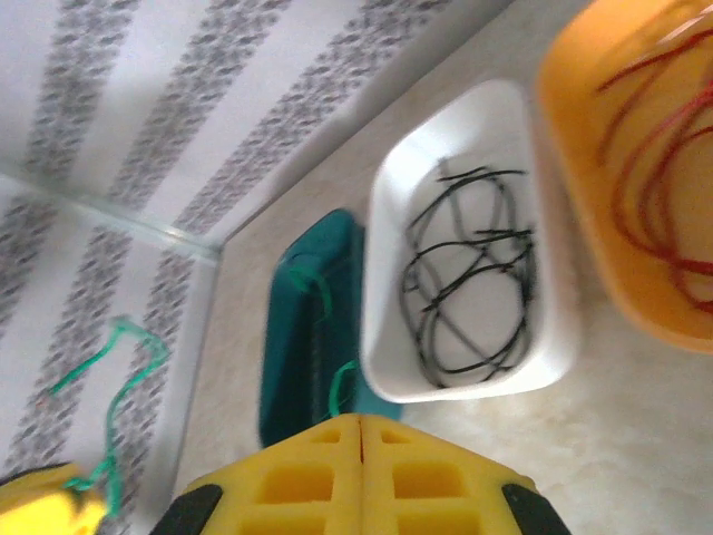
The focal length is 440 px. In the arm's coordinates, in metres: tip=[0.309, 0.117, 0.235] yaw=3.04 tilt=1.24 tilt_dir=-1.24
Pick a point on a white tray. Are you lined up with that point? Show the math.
White tray: at (484, 128)
Going straight down, the gripper lands at: (711, 502)
Offset right in the image ≈ -0.048 m
Offset up in the image ≈ 0.292 m
Image right, in the arm's axes = (cos(yaw), sin(yaw)) = (cos(3.04), sin(3.04)) = (-0.995, 0.101)
Image up, in the arm's axes = (-sin(yaw), cos(yaw)) = (-0.101, -0.995)
Move = offset right * image right + offset up * image up = -0.048 * (-0.995, 0.101) + 0.292 * (-0.101, -0.995) = (0.018, -0.295) m
Goal = tip + move = (0.309, 0.117) + (0.018, -0.295) = (0.327, -0.178) m
Length of the move = sqrt(0.018^2 + (-0.295)^2) = 0.296 m
Lined up (within 0.02 m)? 0.296 >= 0.02, so no
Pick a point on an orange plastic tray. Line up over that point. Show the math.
Orange plastic tray: at (615, 32)
Going straight down, the gripper lands at: (711, 502)
Offset right in the image ≈ 0.065 m, ignoring height (the point only appears left of the landing spot because of the viewpoint)
Offset up in the image ≈ 0.275 m
Image right, in the arm's axes = (cos(yaw), sin(yaw)) = (cos(3.04), sin(3.04)) = (-0.995, 0.101)
Image up, in the arm's axes = (-sin(yaw), cos(yaw)) = (-0.101, -0.995)
Move = offset right * image right + offset up * image up = 0.065 * (-0.995, 0.101) + 0.275 * (-0.101, -0.995) = (-0.092, -0.267) m
Goal = tip + move = (0.309, 0.117) + (-0.092, -0.267) = (0.217, -0.150) m
Length of the move = sqrt((-0.092)^2 + (-0.267)^2) = 0.282 m
Lined up already (within 0.02 m)? 0.282 >= 0.02, so no
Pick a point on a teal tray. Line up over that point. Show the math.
Teal tray: at (313, 333)
Going straight down, the gripper lands at: (711, 502)
Offset right in the image ≈ -0.332 m
Offset up in the image ≈ 0.206 m
Image right, in the arm's axes = (cos(yaw), sin(yaw)) = (cos(3.04), sin(3.04)) = (-0.995, 0.101)
Image up, in the arm's axes = (-sin(yaw), cos(yaw)) = (-0.101, -0.995)
Move = offset right * image right + offset up * image up = -0.332 * (-0.995, 0.101) + 0.206 * (-0.101, -0.995) = (0.310, -0.239) m
Goal = tip + move = (0.309, 0.117) + (0.310, -0.239) = (0.619, -0.122) m
Length of the move = sqrt(0.310^2 + (-0.239)^2) = 0.391 m
Lined up already (within 0.02 m)? 0.391 >= 0.02, so no
